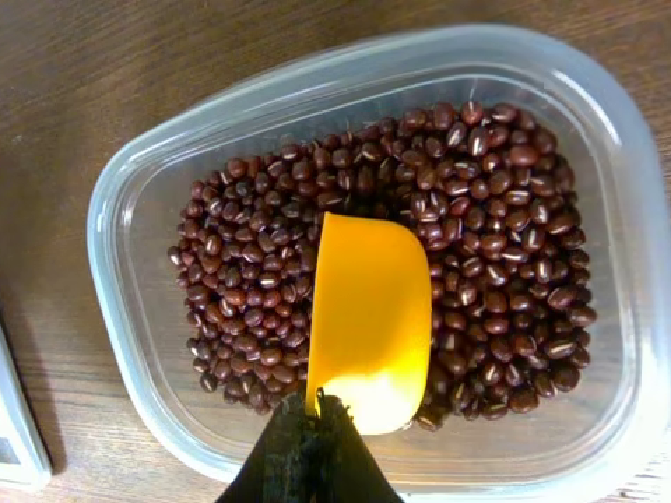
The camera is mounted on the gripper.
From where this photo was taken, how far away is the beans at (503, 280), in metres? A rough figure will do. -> roughly 0.13 metres
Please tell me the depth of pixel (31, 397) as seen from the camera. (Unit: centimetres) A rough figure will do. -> roughly 31 centimetres
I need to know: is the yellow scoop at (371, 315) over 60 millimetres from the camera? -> yes
